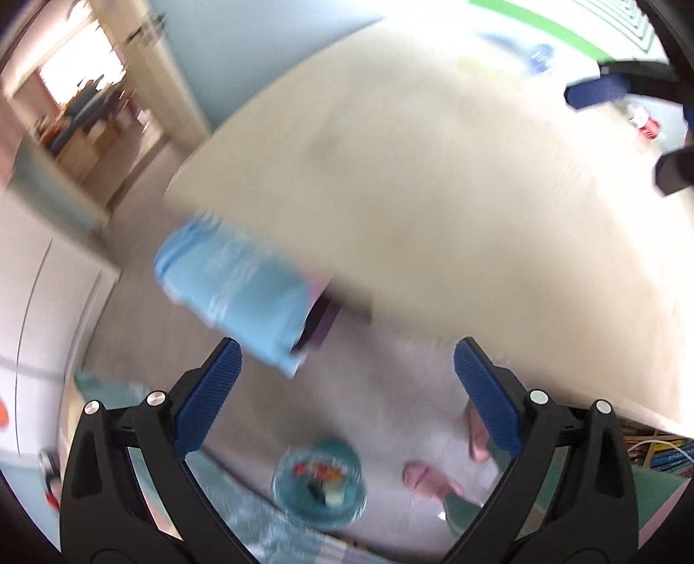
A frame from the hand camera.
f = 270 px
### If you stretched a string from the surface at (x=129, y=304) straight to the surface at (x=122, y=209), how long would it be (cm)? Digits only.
83.1

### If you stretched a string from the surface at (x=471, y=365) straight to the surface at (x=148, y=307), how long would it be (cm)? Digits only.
138.3

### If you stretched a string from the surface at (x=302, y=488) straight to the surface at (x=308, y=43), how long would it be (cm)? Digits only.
138.4

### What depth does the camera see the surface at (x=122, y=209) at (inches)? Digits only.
53.2

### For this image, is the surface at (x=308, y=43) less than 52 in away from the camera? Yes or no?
yes

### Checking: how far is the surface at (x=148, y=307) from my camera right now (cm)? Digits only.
102.0

